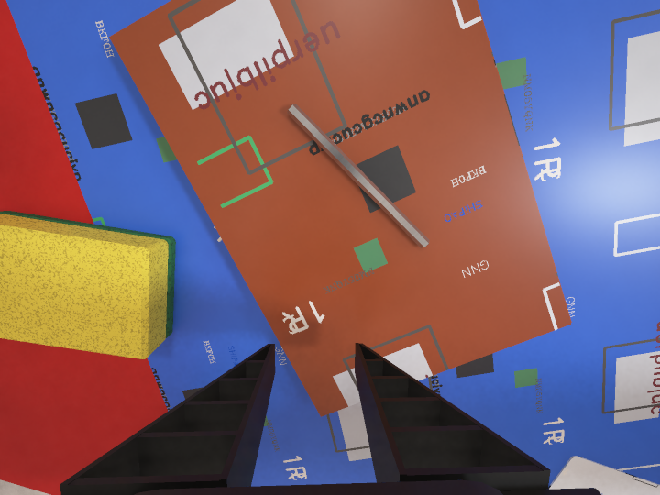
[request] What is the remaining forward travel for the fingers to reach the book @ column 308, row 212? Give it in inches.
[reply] approximately 0.6 in
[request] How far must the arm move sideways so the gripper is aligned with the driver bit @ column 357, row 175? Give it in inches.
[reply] 0.7 in right
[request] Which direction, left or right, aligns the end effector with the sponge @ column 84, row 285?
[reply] left
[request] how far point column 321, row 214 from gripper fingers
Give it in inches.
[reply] approximately 2.5 in
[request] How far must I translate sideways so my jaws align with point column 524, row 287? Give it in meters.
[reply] 0.101 m right
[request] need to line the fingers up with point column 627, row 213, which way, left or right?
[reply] right
